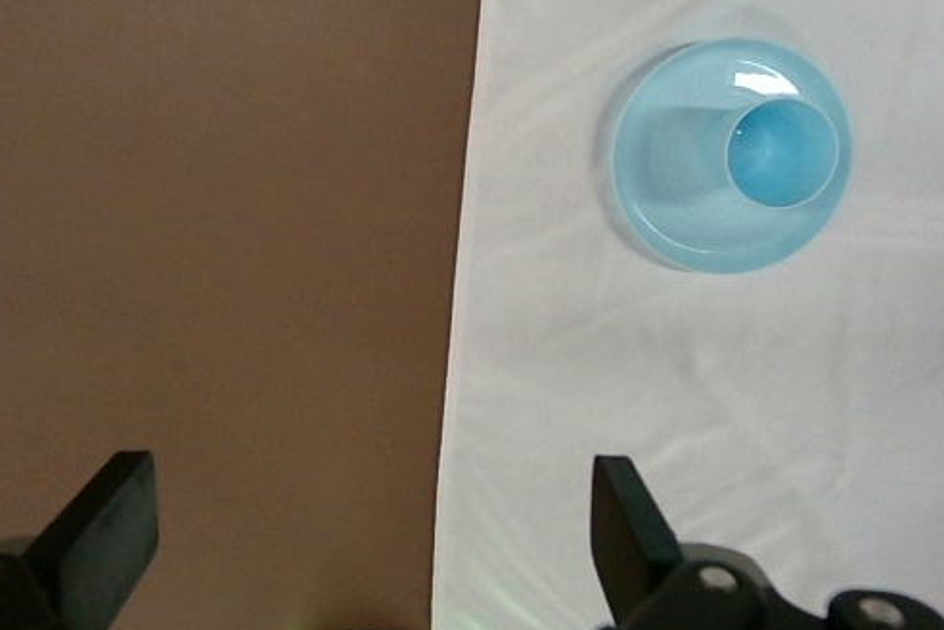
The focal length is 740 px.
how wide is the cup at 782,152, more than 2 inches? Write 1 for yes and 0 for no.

1

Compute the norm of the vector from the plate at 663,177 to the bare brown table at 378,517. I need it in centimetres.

38.5 centimetres.

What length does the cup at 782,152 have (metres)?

0.137 metres.

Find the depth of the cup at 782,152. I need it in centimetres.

55.2 centimetres.

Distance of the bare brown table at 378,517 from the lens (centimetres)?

66.0 centimetres.

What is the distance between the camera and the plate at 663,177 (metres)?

0.591 metres.

